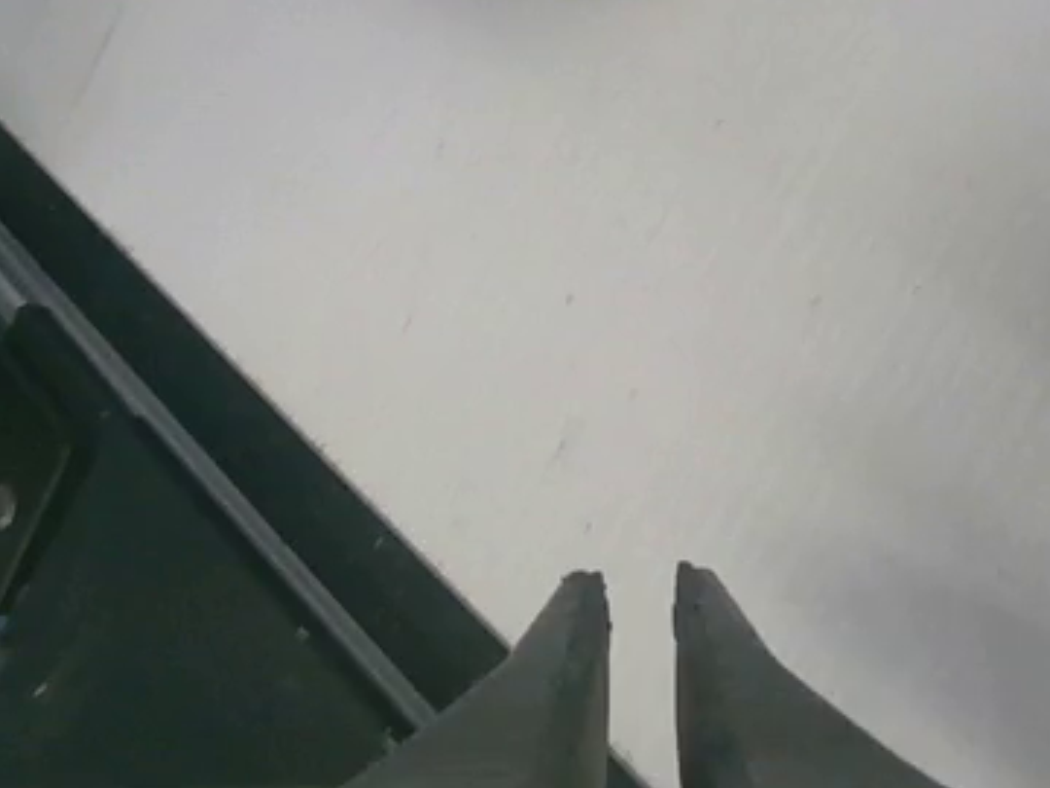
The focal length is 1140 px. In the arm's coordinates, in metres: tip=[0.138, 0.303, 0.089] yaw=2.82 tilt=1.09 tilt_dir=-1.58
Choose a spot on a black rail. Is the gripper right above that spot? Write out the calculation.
Black rail: pixel (249, 518)
Spot straight below the gripper: (860, 597)
Gap right in the image ≈ -0.176 m
Gap up in the image ≈ 0.022 m
Image right, in the arm's axes = (cos(yaw), sin(yaw)) = (cos(2.82), sin(2.82)) = (-0.949, 0.316)
Image up, in the arm's axes = (-sin(yaw), cos(yaw)) = (-0.316, -0.949)
Move = gap right × image right + gap up × image up = -0.176 × (-0.949, 0.316) + 0.022 × (-0.316, -0.949) = (0.160, -0.076) m
Target = tip + move = (0.138, 0.303) + (0.160, -0.076) = (0.298, 0.227) m
Length of the move = √(0.160² + (-0.076)²) = 0.177 m
Lined up (within 0.02 m)? 0.177 ≥ 0.02, so no
